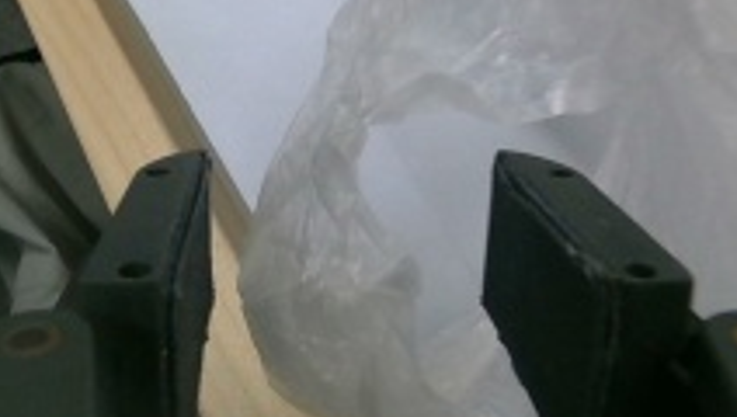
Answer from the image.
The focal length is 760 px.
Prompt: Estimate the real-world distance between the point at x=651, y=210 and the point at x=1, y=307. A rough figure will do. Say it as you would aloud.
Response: Two hundred eighteen millimetres

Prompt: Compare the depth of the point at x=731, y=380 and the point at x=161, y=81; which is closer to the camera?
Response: The point at x=731, y=380

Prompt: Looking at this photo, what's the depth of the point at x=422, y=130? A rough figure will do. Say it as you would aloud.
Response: One hundred eighty millimetres

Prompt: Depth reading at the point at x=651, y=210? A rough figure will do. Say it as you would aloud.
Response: One hundred seventy-seven millimetres

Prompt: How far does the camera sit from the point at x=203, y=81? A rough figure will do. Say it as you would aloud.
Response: One hundred eighty-five millimetres

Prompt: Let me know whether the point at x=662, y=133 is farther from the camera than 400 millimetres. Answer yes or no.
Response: No

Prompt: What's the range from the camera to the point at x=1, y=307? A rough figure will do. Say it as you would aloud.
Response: Two hundred sixty-five millimetres

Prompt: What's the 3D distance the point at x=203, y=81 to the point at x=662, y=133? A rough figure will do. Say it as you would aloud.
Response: One hundred eleven millimetres

